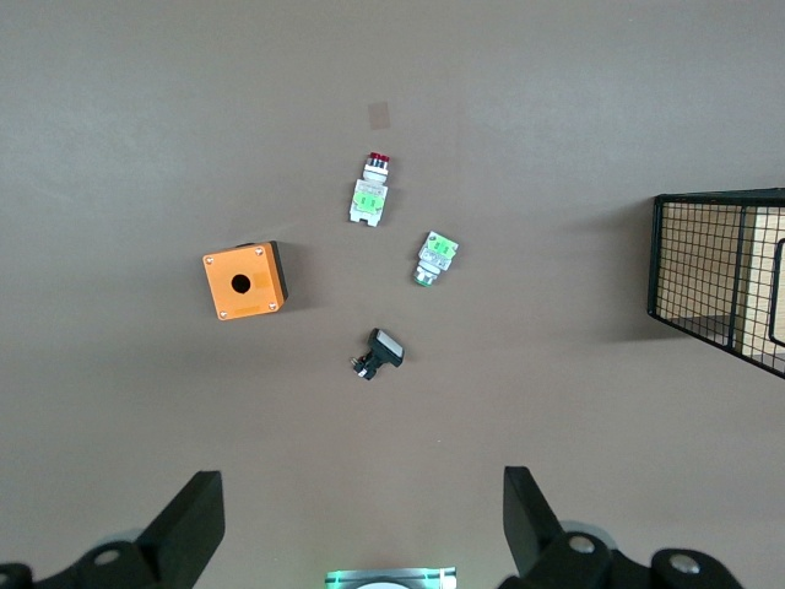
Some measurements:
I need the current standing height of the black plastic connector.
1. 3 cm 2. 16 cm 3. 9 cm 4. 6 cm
1
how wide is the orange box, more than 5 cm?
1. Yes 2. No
1
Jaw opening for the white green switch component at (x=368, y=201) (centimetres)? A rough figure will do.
4 cm
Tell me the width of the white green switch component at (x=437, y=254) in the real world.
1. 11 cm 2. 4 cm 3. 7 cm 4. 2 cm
2
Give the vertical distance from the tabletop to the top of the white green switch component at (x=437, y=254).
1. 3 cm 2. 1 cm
1
